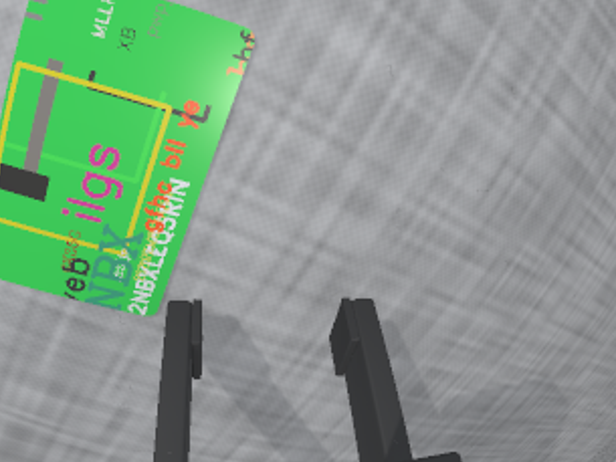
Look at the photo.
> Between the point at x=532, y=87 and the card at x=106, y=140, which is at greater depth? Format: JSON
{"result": "point at x=532, y=87"}
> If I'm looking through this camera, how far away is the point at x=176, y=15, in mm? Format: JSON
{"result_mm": 94}
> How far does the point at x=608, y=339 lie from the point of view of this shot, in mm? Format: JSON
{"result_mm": 243}
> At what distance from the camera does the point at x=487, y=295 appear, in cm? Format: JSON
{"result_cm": 17.5}
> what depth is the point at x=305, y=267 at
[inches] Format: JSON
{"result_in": 5.5}
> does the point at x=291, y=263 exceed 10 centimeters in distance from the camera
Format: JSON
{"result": true}
